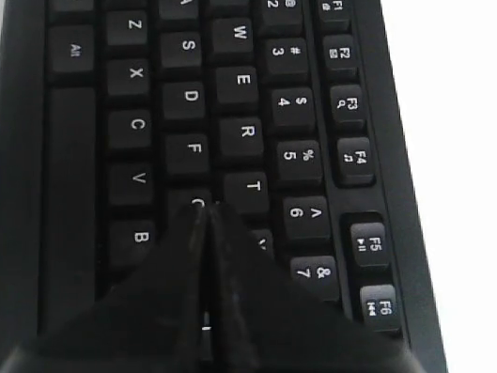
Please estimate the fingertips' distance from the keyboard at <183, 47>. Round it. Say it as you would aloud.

eight centimetres

